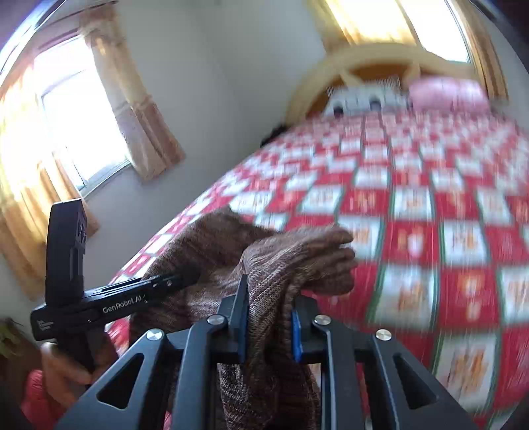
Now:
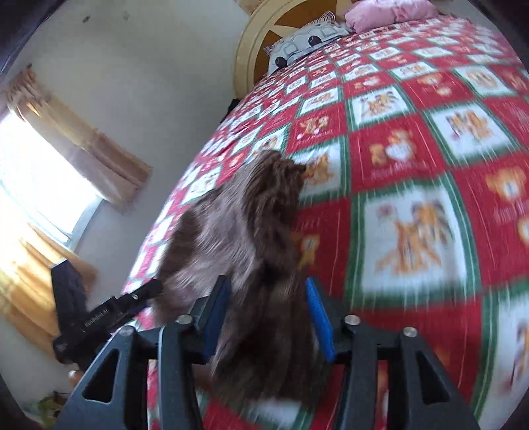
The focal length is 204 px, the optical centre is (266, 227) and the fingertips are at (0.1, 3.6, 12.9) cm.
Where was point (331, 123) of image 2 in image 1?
[377, 204]
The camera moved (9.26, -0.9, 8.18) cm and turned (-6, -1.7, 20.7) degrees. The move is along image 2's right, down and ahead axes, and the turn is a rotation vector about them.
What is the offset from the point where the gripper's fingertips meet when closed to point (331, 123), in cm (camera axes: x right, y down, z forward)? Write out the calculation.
In image 1: (377, 204)
Lens distortion: too large to triangulate
Depth by eye ≈ 23.6 cm
Right of the camera ≈ 8.7 cm
Down from the camera ≈ -14.0 cm
Offset = (right, down, depth) - fingertips = (8.7, -14.0, 23.6) - (0.1, 3.6, 12.9) = (8.6, -17.6, 10.7) cm
Between the fingers? no
